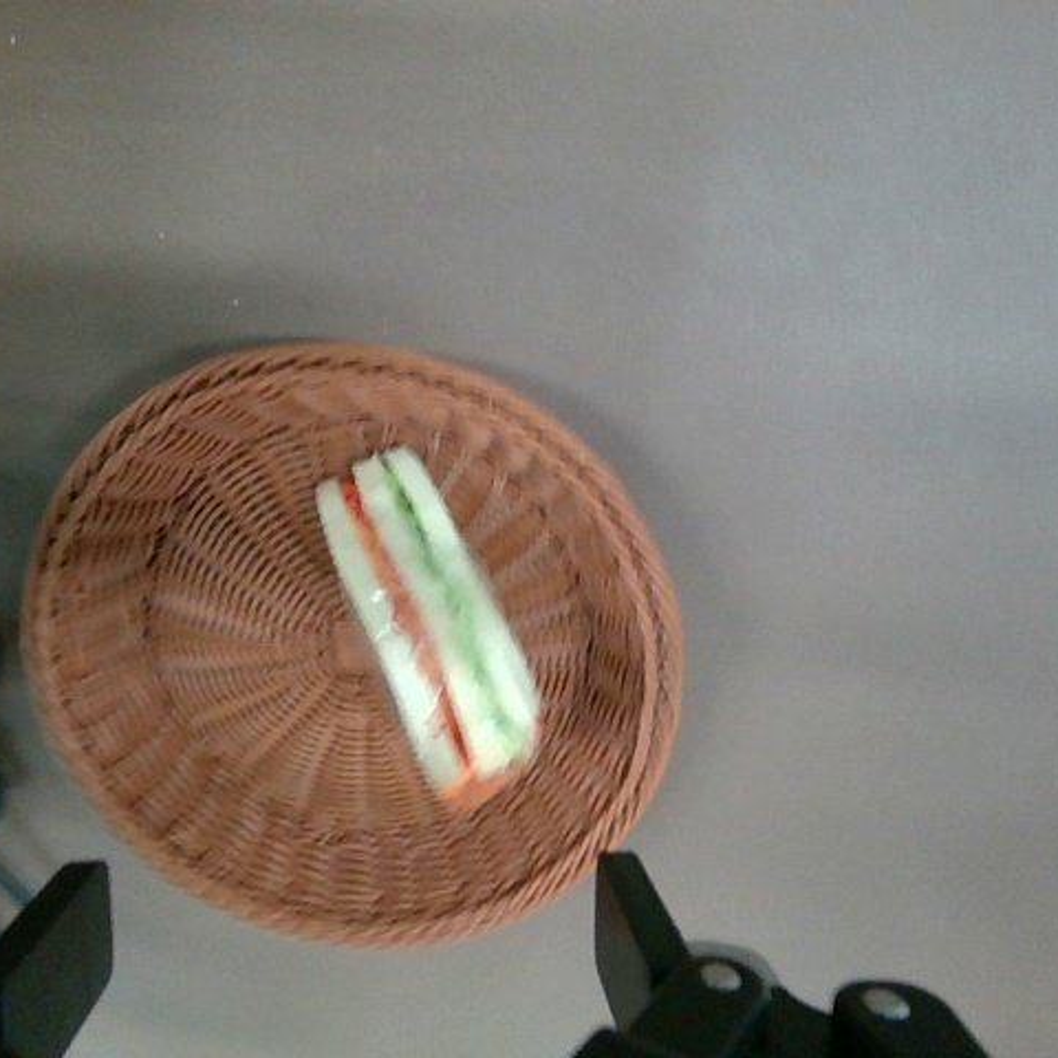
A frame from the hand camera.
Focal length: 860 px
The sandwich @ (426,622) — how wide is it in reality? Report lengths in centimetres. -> 4.9
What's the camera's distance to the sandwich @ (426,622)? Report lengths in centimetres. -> 32.4
